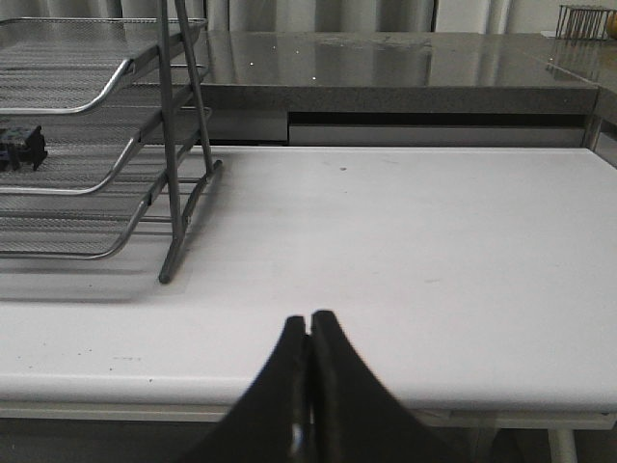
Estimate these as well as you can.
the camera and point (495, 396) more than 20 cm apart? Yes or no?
Yes.
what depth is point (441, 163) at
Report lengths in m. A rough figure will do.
Approximately 0.69 m.
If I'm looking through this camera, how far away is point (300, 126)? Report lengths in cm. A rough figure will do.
Approximately 74 cm.
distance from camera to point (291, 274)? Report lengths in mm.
Approximately 448 mm.
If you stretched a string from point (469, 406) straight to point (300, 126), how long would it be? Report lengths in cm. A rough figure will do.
Approximately 51 cm.
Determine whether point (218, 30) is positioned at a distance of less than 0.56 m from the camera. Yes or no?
No.
